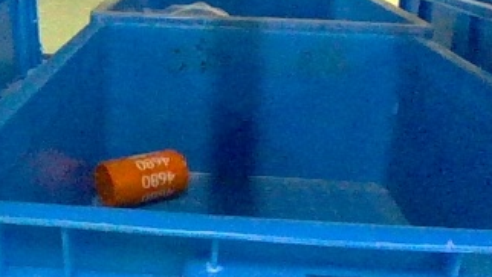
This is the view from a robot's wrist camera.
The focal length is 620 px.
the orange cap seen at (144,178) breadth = 4 cm
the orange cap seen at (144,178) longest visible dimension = 9 cm
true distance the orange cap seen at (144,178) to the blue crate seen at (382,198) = 24 cm
